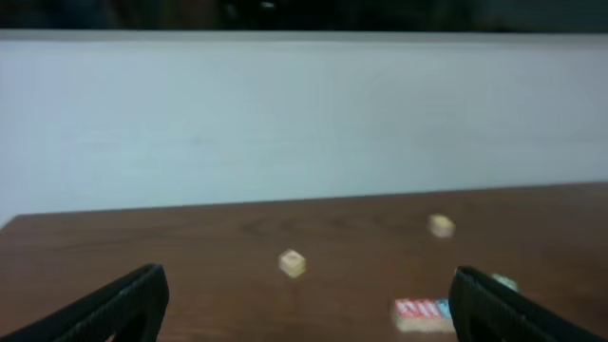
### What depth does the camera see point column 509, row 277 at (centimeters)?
Roughly 54.6 cm from the viewpoint.

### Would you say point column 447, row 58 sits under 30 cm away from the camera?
No.

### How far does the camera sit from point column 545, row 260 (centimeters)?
Its depth is about 58.3 cm.

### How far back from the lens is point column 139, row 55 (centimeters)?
I'd say 60.8 cm.

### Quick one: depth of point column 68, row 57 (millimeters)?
595 mm or so.

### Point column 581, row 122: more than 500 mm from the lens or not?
Yes.

